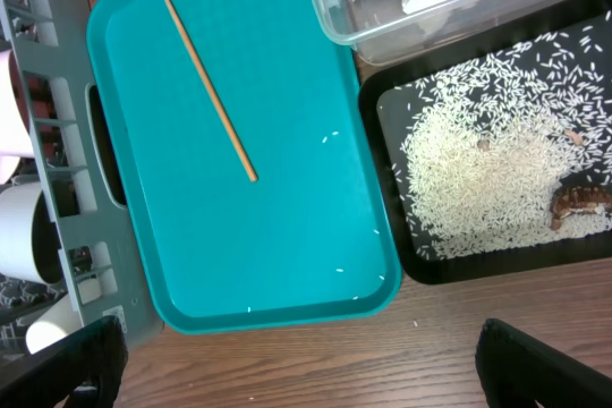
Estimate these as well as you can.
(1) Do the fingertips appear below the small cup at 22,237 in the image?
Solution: Yes
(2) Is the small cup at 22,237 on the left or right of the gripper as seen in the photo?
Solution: Left
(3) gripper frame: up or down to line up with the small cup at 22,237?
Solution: Down
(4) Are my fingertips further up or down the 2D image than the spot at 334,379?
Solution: Up
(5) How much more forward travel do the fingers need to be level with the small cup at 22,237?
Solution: 9.2 inches
